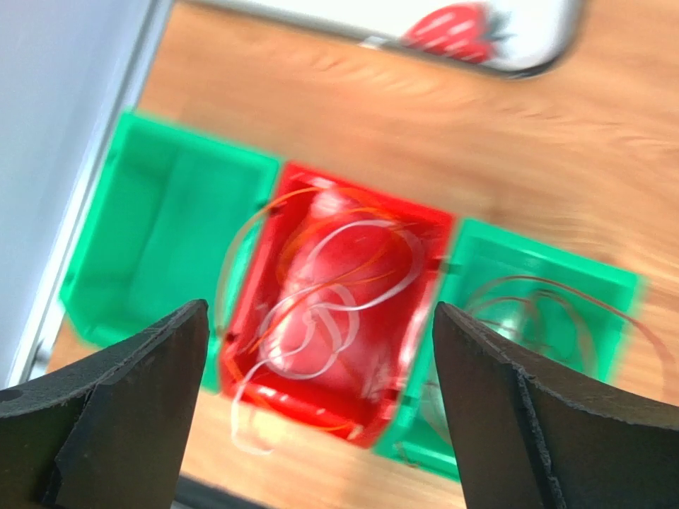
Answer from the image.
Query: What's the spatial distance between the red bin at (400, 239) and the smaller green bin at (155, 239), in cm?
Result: The distance is about 20.6cm.
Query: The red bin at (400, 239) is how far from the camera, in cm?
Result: The depth is 37.3cm.
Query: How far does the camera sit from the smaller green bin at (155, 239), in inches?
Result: 15.2in from the camera.
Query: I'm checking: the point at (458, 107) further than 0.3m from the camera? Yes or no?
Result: Yes
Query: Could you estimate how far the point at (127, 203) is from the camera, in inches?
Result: About 13.3in from the camera.
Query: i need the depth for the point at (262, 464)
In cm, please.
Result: Maybe 37.3cm.
